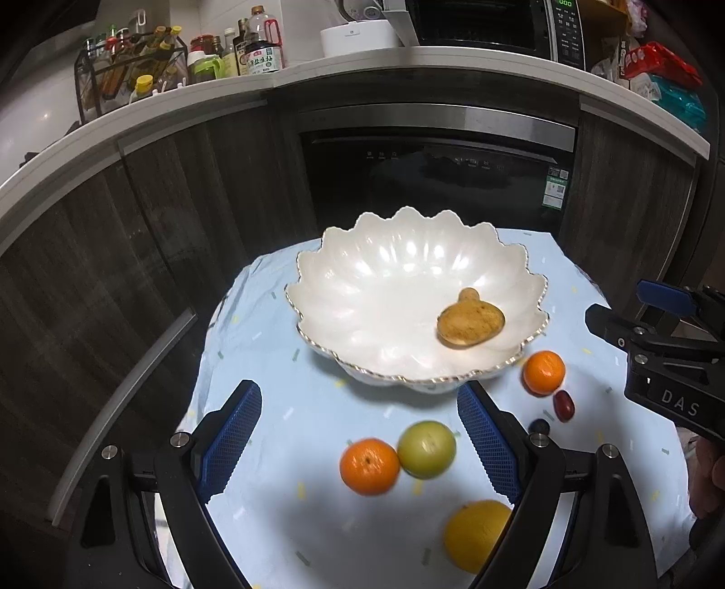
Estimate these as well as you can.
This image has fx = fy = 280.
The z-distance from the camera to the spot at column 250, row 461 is 21.1 centimeters.
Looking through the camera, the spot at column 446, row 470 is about 19.5 centimeters away.
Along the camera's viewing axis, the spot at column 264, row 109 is 47.7 centimeters out.
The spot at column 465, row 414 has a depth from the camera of 10.1 centimeters.
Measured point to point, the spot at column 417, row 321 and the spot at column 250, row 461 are 23.0 centimeters apart.
